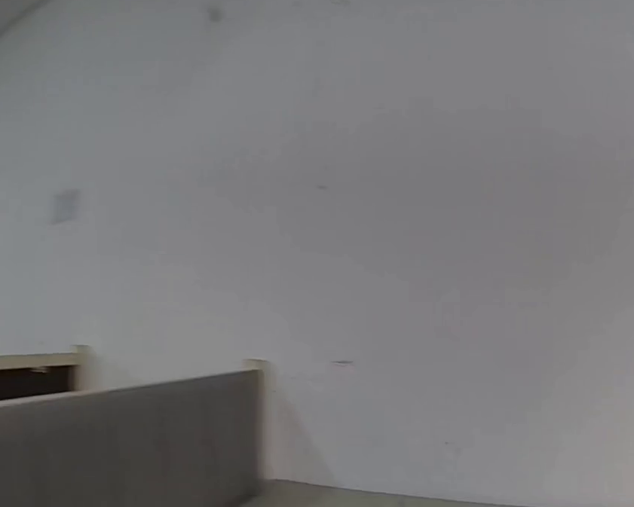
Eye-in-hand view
distance camera pixel (346, 99)
Round it. Spell it out.
One hundred forty centimetres

please estimate depth for pixel (450, 178)
Round it. Spell it out.
One hundred twenty-three centimetres

What's the depth of pixel (594, 242) in this frame? Round it. Spell it out.
One hundred five centimetres

Estimate the camera's range to pixel (477, 435). Round it. Spell it out.
One hundred six centimetres

From the camera, how far is pixel (430, 401)? Round it. Spell it out.
One hundred thirteen centimetres

Camera-to-pixel (517, 12) range? Round it. Spell it out.
One hundred twenty-six centimetres

